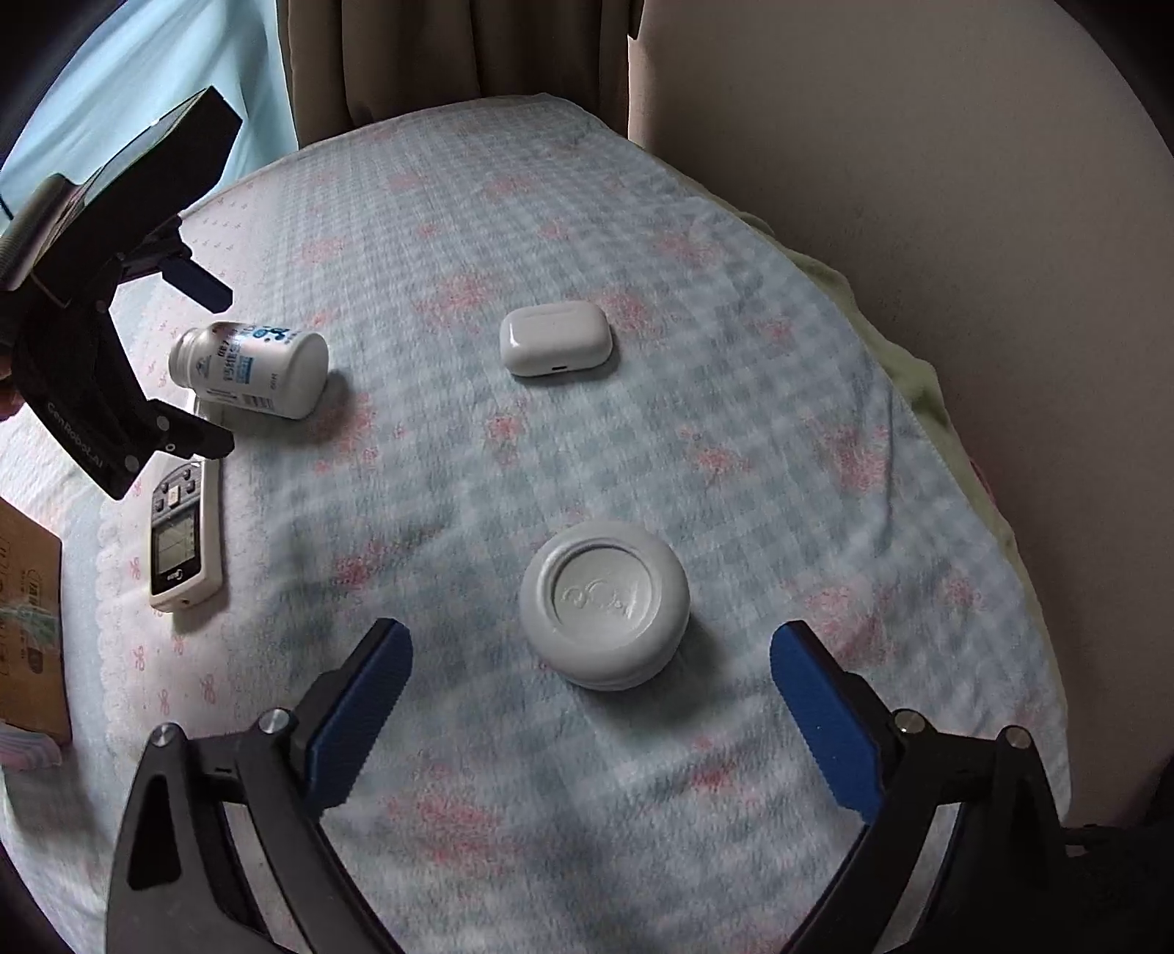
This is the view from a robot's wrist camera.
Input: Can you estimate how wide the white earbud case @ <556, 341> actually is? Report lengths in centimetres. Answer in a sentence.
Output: The real-world width of the white earbud case @ <556, 341> is close to 5.8 centimetres.
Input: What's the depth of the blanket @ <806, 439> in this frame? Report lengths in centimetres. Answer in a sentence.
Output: From the viewpoint of this photo, the blanket @ <806, 439> is 21.8 centimetres away.
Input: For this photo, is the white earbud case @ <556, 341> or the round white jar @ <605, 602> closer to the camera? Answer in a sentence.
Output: Between the white earbud case @ <556, 341> and the round white jar @ <605, 602>, the lens is nearest to the round white jar.
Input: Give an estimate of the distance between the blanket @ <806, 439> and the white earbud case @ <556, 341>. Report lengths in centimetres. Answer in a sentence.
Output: The distance from the blanket @ <806, 439> to the white earbud case @ <556, 341> is 14.1 centimetres.
